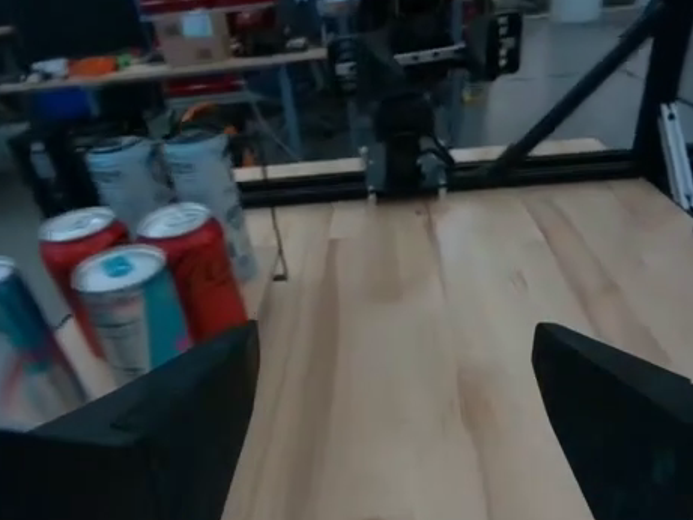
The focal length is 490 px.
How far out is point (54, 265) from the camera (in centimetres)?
37.0

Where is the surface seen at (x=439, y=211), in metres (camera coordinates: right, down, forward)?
(0.135, -0.070, 0.700)

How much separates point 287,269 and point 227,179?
185 mm

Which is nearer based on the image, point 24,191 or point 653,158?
point 653,158

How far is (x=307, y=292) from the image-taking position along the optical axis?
0.565 meters

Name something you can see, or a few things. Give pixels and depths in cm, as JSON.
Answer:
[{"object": "cans", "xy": [190, 260], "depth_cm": 35.9}]

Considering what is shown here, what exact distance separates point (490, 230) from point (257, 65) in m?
2.259

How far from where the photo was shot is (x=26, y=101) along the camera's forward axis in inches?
112.47

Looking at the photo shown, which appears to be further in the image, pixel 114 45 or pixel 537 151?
pixel 114 45

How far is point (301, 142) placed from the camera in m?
3.576

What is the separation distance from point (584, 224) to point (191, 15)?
245.9cm

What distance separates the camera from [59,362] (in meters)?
0.342

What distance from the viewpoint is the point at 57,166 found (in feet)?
9.627

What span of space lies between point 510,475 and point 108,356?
0.281 metres

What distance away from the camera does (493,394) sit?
403 mm

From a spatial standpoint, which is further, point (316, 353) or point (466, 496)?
point (316, 353)

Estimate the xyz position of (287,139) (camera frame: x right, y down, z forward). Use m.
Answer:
(-0.400, -0.832, 3.377)

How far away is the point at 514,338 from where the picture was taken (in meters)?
0.457
